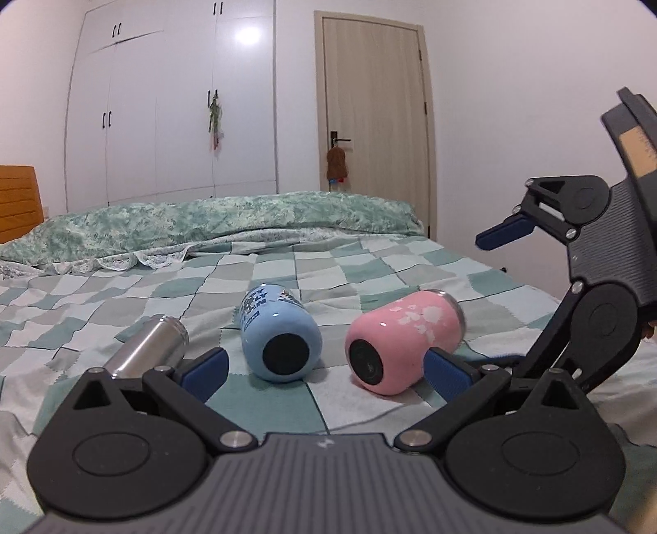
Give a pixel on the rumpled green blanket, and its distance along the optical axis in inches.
214,222, 36in
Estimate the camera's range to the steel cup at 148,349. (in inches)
10in
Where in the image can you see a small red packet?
not in the image
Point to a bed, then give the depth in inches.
370,267, 26in
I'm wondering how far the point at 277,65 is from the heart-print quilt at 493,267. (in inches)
no heart-print quilt visible
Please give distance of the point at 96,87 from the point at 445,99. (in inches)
107in
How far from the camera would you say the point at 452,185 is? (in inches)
82in
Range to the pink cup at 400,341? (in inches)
10in
